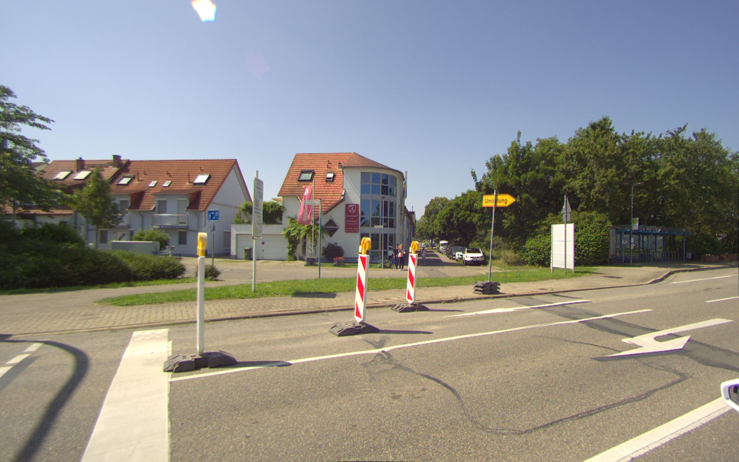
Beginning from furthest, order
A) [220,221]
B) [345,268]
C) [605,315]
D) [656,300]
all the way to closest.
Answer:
[220,221] → [345,268] → [656,300] → [605,315]

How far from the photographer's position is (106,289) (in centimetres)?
1091

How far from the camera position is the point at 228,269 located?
2188 cm

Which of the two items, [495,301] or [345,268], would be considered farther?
[345,268]

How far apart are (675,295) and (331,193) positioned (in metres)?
25.9

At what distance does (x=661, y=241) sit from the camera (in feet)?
117

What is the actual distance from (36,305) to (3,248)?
7.28 metres

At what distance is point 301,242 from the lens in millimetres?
33992

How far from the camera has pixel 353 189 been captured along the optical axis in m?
33.4

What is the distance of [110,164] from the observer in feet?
134

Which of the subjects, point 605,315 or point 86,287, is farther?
point 86,287

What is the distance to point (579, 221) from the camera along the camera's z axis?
25.2 m

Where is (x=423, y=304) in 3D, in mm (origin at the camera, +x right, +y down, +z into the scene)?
(1218, 1601, 8964)

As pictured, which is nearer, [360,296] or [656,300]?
[360,296]

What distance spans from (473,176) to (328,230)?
547 inches

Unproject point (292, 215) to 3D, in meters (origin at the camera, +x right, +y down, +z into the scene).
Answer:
(-7.15, -1.61, 34.06)

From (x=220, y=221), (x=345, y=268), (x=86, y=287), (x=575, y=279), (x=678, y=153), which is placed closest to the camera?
(x=86, y=287)

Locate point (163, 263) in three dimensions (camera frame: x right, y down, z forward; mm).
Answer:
(-8828, 1186, 16024)

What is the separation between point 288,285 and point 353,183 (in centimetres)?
2316

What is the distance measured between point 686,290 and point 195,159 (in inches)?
1653

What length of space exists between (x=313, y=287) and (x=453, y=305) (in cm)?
420

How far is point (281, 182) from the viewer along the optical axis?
3496cm

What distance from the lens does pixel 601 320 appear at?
7.16 metres
